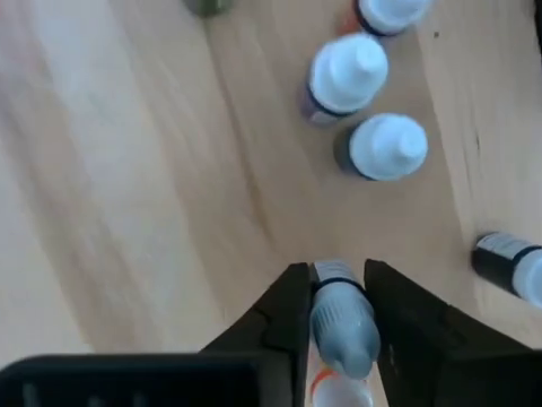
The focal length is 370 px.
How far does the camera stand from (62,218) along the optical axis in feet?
0.403

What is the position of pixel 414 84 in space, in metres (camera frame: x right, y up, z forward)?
(0.050, 0.041, 0.123)

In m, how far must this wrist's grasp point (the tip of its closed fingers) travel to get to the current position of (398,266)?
0.036

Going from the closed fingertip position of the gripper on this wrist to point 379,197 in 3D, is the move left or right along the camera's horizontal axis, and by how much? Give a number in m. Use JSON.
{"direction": "right", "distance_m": 0.020}

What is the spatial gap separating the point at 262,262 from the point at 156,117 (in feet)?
0.195

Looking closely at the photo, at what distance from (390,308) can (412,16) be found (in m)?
0.071

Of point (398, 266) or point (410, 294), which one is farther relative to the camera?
point (398, 266)

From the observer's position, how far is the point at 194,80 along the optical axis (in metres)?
0.119

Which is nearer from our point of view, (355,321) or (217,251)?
(355,321)

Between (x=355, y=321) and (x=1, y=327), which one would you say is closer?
(x=355, y=321)

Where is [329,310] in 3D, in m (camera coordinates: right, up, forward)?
(0.014, -0.025, 0.086)

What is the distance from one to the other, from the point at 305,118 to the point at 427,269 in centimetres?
7.1

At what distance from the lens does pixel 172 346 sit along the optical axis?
13.0cm

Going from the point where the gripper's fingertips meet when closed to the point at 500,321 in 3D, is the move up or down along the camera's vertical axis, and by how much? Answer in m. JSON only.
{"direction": "down", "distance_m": 0.026}

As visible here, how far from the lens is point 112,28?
0.382 feet

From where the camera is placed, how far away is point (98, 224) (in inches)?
4.86

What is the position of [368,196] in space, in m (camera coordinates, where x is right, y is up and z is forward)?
(0.035, 0.003, 0.127)

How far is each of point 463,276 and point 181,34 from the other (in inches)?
5.12

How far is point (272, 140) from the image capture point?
4.84 inches

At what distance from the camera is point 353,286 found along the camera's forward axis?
0.094 metres

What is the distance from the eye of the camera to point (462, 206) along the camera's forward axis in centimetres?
12.9

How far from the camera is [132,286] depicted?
4.99 inches

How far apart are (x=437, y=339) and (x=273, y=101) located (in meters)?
0.088

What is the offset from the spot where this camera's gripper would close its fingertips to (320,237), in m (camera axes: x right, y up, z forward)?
(-0.001, 0.008, 0.020)

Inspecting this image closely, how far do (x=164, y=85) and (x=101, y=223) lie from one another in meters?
0.049
